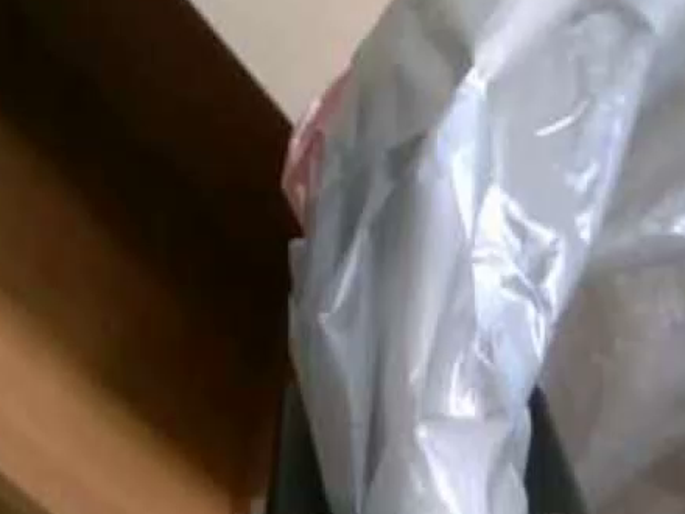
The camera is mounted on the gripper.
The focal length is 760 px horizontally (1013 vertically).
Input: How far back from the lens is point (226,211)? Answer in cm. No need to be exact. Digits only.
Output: 63
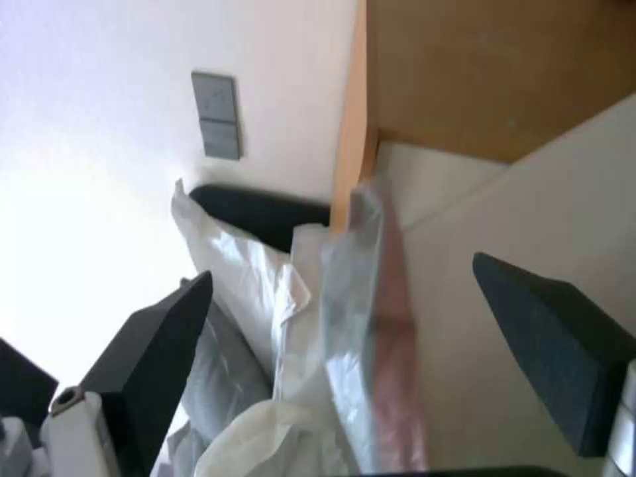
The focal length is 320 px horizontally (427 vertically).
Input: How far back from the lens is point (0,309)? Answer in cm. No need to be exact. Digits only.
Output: 148
